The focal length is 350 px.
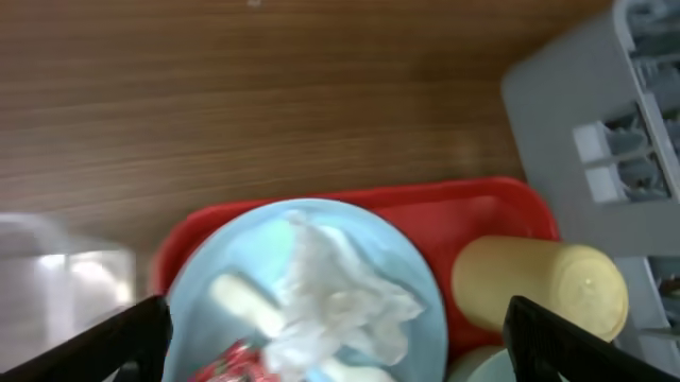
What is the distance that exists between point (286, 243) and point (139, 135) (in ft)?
0.43

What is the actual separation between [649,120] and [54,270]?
0.38m

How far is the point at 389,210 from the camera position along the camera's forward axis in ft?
0.88

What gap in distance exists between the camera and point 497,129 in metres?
0.30

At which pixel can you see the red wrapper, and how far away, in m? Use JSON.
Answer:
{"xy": [228, 364], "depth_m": 0.218}

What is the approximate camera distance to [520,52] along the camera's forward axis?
318 mm

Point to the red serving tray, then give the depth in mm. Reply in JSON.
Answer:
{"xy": [499, 202], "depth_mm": 284}

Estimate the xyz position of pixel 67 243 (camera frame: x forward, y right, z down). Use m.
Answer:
(0.226, -0.181, 0.034)

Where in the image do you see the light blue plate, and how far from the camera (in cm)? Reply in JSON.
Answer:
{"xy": [203, 287], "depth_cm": 22.2}

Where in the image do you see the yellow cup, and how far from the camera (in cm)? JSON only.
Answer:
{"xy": [537, 287], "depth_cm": 19.7}

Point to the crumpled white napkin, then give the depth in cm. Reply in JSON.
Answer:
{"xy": [342, 302], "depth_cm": 24.8}

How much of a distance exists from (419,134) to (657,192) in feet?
0.51

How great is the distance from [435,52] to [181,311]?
0.28m

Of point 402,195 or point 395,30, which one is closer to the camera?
point 402,195

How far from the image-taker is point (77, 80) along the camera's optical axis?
0.804ft

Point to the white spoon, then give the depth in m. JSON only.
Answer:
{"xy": [247, 302], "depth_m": 0.233}

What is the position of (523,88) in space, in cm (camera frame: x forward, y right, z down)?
(27.7, 14.7, -8.3)

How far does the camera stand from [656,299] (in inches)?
8.57

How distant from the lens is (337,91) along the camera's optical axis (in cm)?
27.9

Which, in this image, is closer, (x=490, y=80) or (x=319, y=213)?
(x=319, y=213)

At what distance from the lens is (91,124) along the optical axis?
0.24 metres

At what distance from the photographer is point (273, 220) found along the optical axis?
0.24 metres

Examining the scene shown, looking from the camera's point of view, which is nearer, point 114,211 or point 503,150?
point 114,211
